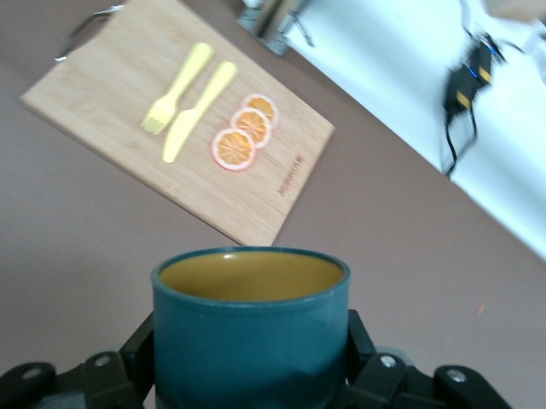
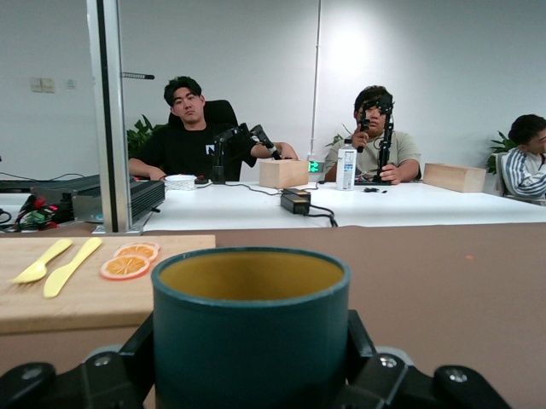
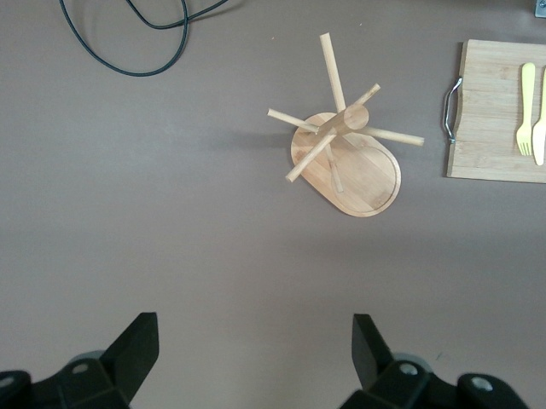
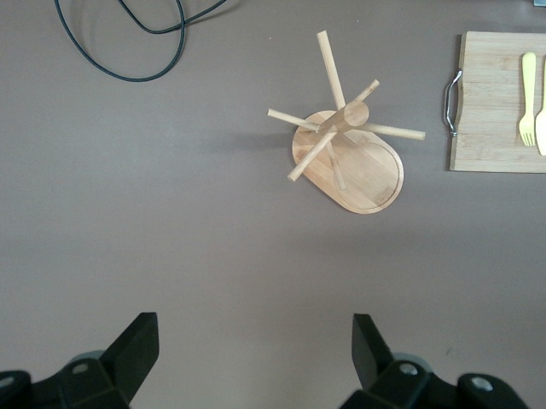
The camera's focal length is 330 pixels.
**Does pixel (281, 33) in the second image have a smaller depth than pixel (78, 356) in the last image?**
No

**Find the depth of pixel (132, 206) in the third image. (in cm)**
Roughly 60.4 cm

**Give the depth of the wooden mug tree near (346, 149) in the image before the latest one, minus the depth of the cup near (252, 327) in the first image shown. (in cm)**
49.7 cm

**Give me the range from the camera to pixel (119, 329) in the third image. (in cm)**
Roughly 63.4 cm

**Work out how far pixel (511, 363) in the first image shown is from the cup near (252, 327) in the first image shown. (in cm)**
Roughly 70.7 cm

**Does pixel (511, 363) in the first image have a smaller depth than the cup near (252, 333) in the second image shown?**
No

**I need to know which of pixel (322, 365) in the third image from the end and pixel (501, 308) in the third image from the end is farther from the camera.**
Pixel (501, 308) in the third image from the end

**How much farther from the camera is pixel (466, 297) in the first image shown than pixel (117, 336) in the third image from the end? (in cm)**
28.0 cm

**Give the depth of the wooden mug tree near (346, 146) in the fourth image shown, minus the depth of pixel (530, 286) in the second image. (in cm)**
14.9 cm

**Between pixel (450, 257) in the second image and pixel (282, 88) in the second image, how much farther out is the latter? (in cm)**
Roughly 294.1 cm

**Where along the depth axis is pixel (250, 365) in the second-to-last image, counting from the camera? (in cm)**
Roughly 65.1 cm

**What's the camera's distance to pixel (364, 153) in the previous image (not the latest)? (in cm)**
Roughly 59.4 cm

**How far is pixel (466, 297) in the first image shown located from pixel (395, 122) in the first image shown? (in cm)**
Roughly 34.0 cm

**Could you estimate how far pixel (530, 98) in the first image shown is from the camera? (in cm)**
Roughly 81.8 cm

